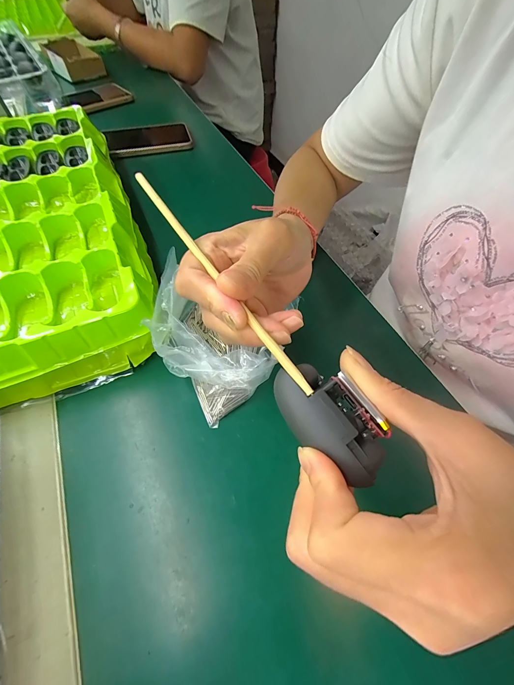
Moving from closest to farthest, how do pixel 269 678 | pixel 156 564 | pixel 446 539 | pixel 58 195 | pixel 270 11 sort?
pixel 446 539, pixel 269 678, pixel 156 564, pixel 58 195, pixel 270 11

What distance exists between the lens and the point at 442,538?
0.09 metres

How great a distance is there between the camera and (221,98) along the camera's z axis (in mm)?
797

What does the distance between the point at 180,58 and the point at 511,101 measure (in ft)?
2.74

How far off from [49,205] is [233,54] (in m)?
0.71

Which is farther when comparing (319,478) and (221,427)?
(221,427)

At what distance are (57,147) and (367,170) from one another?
37.7 cm

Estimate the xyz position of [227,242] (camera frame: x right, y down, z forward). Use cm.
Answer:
(-1.9, -6.6, 18.8)

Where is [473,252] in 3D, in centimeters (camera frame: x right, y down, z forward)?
(15.8, -6.6, 20.9)

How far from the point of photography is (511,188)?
0.18m

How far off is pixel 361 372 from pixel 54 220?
0.32 metres

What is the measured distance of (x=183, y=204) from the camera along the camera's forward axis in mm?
1017

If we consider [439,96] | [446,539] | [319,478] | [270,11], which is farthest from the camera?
[270,11]

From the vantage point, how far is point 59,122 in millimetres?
383

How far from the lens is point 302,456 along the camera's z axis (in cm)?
13.3

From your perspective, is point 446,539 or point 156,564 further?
point 156,564

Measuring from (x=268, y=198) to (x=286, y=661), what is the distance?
147.3 centimetres

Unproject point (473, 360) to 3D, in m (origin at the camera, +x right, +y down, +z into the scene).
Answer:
(0.181, 0.015, 0.239)

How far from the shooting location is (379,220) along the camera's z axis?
3.436ft

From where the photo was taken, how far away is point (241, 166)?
1.14m

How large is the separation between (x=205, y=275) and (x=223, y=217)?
1.20 metres

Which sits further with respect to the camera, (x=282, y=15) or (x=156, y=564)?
(x=282, y=15)

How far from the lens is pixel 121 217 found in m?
0.28
